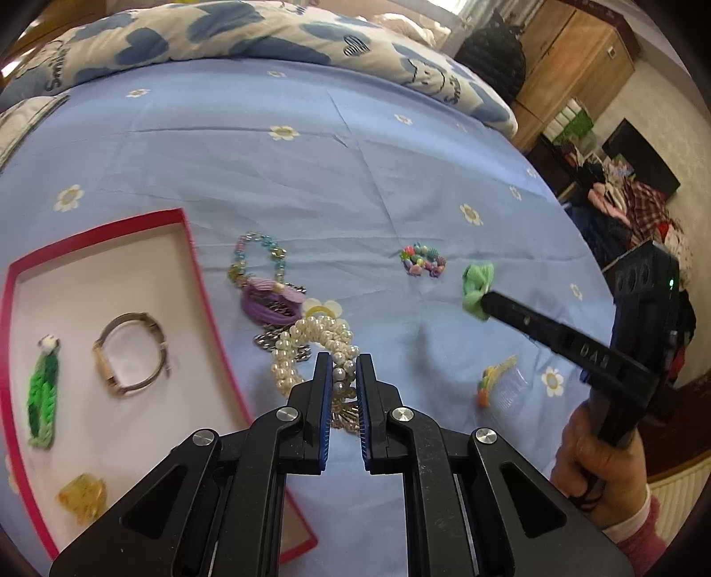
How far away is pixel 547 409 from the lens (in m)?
0.257

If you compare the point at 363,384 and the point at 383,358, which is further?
the point at 383,358

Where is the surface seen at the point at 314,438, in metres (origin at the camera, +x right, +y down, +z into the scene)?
(-0.008, 0.043, 0.073)

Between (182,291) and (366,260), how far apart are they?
183 millimetres

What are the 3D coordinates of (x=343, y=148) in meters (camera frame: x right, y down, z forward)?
(0.001, -0.226, 0.385)

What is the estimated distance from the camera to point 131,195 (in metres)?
0.223

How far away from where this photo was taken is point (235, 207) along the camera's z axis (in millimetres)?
264

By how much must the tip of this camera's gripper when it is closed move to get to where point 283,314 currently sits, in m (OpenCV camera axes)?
(-0.047, -0.018, 0.084)

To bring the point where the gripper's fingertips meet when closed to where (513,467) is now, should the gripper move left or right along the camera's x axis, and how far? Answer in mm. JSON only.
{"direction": "right", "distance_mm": 45}

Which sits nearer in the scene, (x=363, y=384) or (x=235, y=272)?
(x=363, y=384)

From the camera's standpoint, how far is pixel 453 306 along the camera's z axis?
0.971ft

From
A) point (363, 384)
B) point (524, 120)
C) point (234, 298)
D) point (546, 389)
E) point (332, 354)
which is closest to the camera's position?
point (363, 384)

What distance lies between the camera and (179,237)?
22.1 centimetres

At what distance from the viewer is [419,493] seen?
0.160 ft

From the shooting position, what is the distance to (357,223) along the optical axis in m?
0.310

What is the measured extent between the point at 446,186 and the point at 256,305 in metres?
0.395

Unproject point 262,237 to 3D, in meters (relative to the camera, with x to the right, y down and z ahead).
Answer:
(-0.079, -0.055, 0.257)

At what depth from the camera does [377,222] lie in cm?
32.3

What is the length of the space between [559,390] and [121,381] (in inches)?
19.29

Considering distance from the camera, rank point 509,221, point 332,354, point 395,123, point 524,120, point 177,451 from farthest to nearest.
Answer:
point 524,120 > point 395,123 > point 509,221 > point 332,354 > point 177,451

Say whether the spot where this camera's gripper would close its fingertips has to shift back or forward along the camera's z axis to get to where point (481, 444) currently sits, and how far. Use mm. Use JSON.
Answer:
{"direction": "back", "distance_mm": 69}

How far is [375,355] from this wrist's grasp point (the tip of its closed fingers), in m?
0.106

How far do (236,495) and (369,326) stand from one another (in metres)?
0.206

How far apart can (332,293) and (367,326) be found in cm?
4.4

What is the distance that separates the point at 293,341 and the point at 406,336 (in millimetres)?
143

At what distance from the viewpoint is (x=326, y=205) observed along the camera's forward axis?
308mm

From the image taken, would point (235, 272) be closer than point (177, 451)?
No
